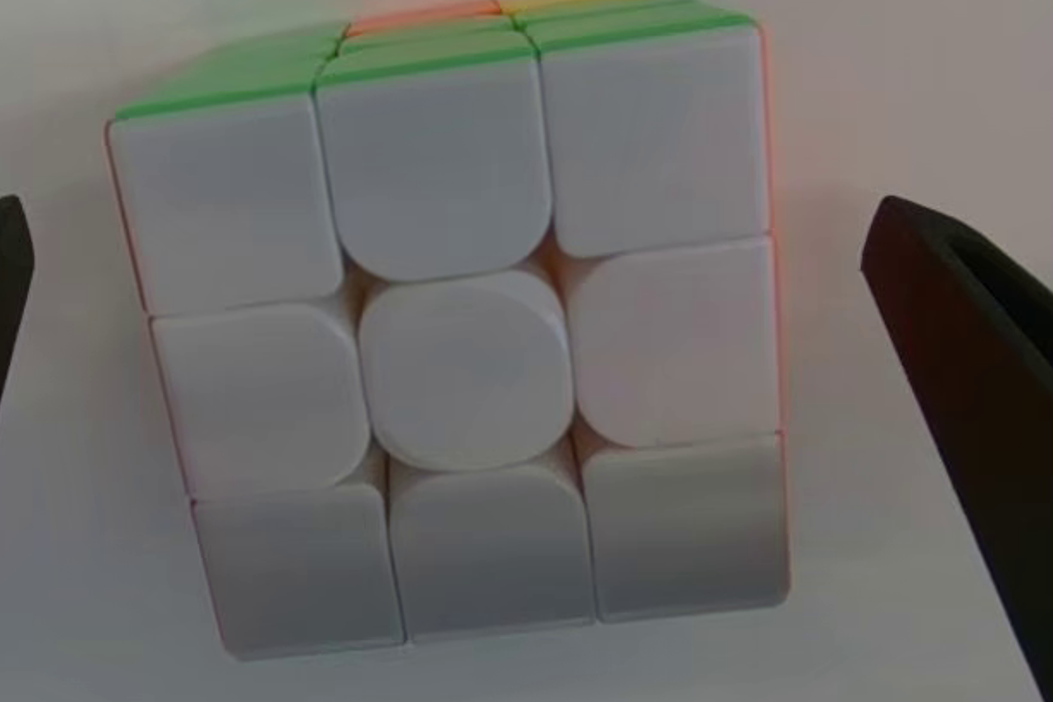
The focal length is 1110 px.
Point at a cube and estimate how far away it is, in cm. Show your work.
Pixel: (488, 524)
Opposite edges: (394, 555), (587, 531)
Apparent span = sqrt((587 - 394)^2 + (555 - 531)^2) = 194 px
True span: about 1.8 cm
Depth = focal length * true span / apparent span = 1110 * 1.8 / 194 = 10.3 cm
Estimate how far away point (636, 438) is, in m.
0.101
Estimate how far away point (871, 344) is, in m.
0.154
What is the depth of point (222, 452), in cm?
10.4
